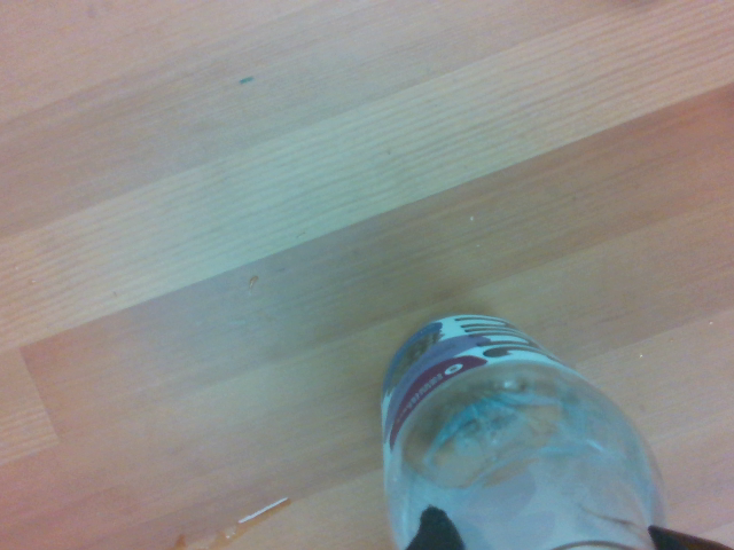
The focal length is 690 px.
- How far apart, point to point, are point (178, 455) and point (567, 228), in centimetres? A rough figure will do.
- 18 cm.
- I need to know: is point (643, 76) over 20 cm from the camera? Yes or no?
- Yes.
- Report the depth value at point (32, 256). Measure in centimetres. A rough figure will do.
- 28 cm.
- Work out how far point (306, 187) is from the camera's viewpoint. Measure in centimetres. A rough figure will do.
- 28 cm.
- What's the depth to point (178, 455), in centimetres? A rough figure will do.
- 29 cm.
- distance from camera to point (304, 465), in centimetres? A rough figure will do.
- 29 cm.
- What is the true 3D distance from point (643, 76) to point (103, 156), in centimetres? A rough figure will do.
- 22 cm.
